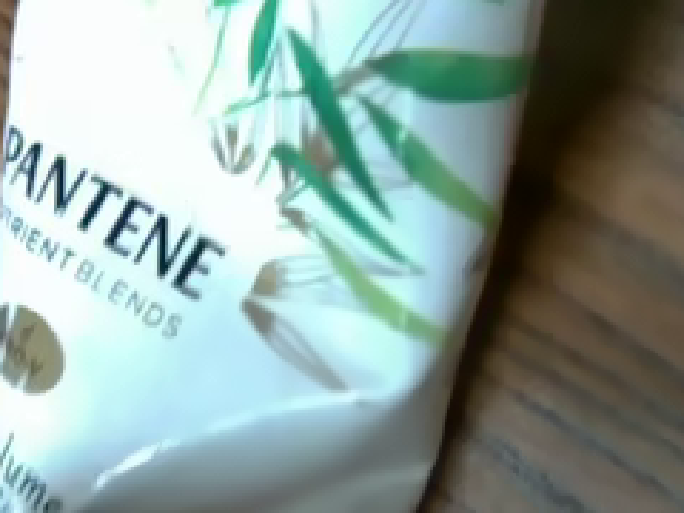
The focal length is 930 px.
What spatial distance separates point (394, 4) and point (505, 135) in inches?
0.60

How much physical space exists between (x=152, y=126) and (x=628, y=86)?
4.7cm

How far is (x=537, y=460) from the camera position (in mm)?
106

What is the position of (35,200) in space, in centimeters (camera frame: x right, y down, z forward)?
(-3.2, -0.6, 9.7)

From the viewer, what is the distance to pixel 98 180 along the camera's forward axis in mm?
92

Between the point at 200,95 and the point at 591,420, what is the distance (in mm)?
54

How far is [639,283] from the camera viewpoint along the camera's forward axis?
3.74 inches

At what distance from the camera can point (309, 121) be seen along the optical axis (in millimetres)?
82

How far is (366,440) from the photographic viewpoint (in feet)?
0.30

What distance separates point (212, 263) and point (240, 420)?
0.02 m

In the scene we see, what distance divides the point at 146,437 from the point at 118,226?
21 mm

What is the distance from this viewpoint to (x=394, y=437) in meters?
0.09

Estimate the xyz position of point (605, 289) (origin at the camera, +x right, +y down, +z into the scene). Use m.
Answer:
(0.028, 0.004, 0.097)

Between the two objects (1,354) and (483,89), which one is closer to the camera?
(483,89)

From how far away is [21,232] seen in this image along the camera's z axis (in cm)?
9.8

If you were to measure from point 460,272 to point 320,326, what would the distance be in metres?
0.01

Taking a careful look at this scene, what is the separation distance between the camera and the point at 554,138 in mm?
97

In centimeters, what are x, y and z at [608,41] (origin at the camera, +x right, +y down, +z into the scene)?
(2.6, -2.1, 9.2)

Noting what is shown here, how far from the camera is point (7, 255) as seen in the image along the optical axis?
3.94 inches
